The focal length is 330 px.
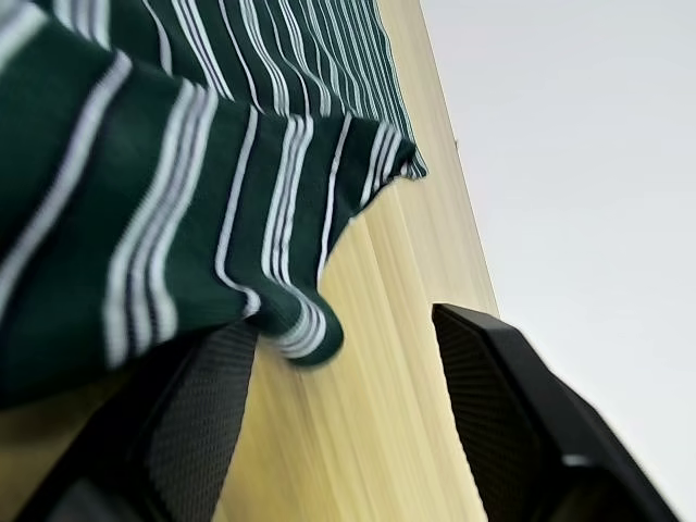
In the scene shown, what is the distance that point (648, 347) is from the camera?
55.7 centimetres

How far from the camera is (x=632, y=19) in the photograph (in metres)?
0.493

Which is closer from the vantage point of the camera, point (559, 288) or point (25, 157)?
point (25, 157)

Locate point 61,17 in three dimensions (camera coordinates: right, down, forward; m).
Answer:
(-0.071, -0.066, 0.079)

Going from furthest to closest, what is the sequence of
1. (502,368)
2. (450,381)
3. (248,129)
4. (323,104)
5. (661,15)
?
(661,15) → (323,104) → (248,129) → (450,381) → (502,368)

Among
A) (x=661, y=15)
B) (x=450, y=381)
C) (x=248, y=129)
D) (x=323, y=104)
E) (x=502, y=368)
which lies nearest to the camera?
(x=502, y=368)

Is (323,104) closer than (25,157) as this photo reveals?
No

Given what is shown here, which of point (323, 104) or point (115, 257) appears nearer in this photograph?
point (115, 257)

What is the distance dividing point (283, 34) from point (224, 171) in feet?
0.324

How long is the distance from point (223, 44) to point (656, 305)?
2.319ft

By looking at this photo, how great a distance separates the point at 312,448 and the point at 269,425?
26mm

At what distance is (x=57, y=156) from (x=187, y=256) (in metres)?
0.035

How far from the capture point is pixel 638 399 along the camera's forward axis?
1.888ft

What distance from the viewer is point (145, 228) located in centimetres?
8.7

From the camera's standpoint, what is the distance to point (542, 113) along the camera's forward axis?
56.5 centimetres

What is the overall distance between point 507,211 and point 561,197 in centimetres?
8.7

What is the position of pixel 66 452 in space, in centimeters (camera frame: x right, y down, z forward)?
(-4.3, 2.6, 5.0)

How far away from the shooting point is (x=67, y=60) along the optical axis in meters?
0.079

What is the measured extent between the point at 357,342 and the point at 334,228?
5.9 cm

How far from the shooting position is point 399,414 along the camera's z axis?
194mm

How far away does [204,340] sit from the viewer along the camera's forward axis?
7.0 centimetres

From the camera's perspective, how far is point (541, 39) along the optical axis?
0.544 metres

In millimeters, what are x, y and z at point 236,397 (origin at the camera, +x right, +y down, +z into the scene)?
(-28, 29, 82)
